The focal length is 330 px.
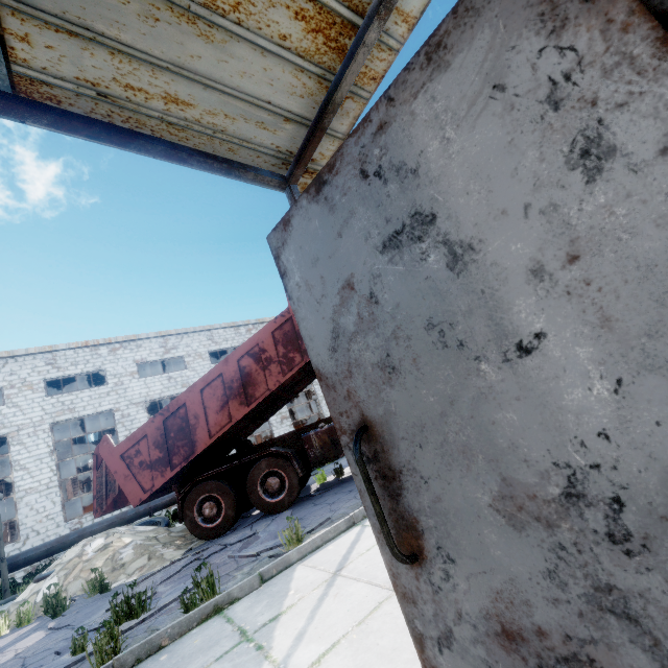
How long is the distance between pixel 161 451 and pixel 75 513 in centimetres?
1729

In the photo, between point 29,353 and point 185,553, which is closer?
point 185,553

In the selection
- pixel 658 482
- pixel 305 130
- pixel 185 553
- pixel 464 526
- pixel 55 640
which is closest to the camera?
pixel 658 482

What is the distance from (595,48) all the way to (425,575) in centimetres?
137

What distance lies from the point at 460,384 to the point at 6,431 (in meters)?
23.9

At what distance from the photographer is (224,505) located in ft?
25.7

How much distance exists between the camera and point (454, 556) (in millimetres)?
949

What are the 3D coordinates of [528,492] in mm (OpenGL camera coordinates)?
(468, -380, -802)

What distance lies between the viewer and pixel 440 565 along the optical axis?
98 cm

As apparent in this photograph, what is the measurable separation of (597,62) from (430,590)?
1377 millimetres

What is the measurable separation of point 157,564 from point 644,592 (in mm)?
9126

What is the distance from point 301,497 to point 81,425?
113ft

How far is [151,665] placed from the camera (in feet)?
10.3

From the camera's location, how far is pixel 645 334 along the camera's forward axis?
0.64 m

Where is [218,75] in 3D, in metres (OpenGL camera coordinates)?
(-0.55, 1.23, -1.59)

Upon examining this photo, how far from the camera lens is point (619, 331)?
0.67 metres

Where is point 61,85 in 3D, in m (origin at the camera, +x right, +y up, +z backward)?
(-1.22, 1.12, -1.50)

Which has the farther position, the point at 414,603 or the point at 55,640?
the point at 55,640

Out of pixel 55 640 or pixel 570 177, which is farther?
pixel 55 640

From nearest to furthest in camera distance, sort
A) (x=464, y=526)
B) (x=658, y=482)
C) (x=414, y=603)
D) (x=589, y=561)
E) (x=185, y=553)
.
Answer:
(x=658, y=482)
(x=589, y=561)
(x=464, y=526)
(x=414, y=603)
(x=185, y=553)

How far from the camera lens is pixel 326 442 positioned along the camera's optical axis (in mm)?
7848

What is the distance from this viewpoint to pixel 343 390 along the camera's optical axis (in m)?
1.20

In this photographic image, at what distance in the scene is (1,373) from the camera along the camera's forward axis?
17.8m
